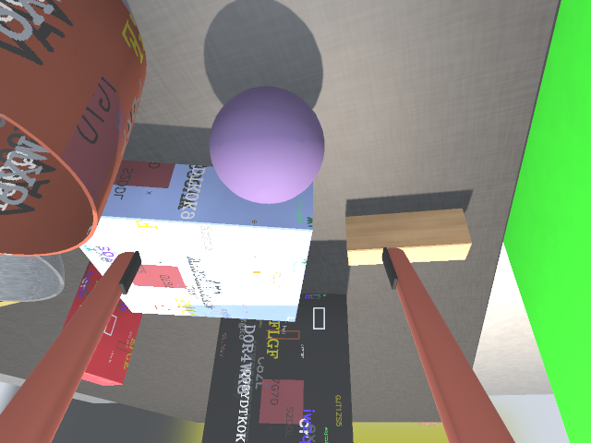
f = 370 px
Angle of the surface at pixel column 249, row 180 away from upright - 74°
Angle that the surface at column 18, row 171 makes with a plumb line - 3°
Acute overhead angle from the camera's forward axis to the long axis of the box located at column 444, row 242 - 79°
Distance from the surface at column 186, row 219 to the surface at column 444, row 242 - 170 millimetres
